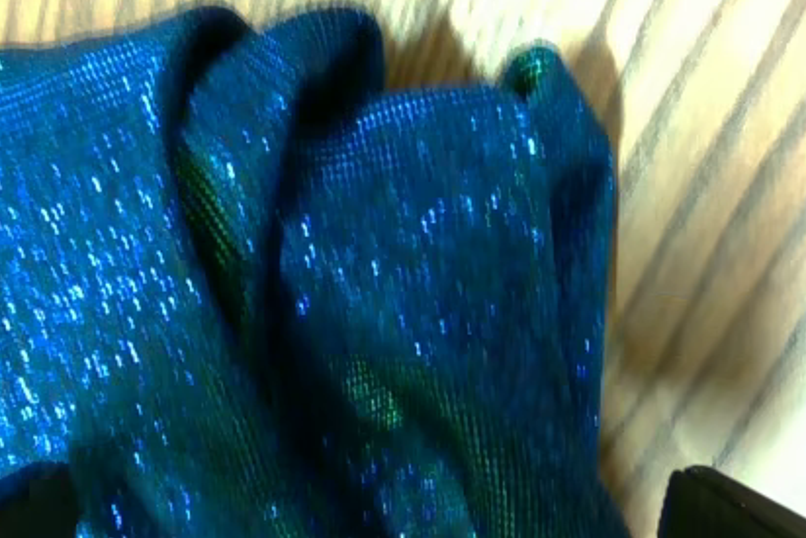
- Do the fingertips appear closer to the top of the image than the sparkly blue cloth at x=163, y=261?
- No.
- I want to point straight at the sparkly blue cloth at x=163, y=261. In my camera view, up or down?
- Up.
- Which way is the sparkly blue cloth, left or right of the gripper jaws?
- Left.
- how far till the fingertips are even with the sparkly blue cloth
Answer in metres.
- About 0.016 meters.
